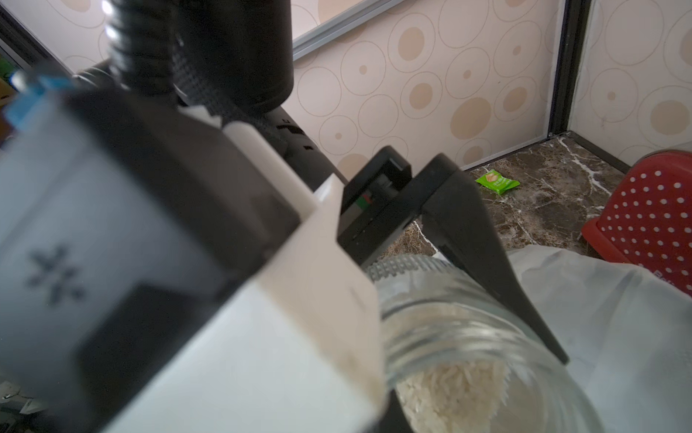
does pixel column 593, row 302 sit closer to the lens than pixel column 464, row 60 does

yes

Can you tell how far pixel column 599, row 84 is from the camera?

From the lens, pixel column 599, row 84 is about 54.2 cm away.

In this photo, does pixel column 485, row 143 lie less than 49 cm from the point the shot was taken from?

no

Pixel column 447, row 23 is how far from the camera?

The camera depth at pixel column 447, row 23 is 52.4 cm.

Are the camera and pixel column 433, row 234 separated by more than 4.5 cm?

yes

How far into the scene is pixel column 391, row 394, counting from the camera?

Pixel column 391, row 394 appears at a camera distance of 6.8 cm.

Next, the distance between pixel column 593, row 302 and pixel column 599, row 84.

The direct distance between pixel column 593, row 302 and pixel column 599, row 84 works out to 61.3 cm.

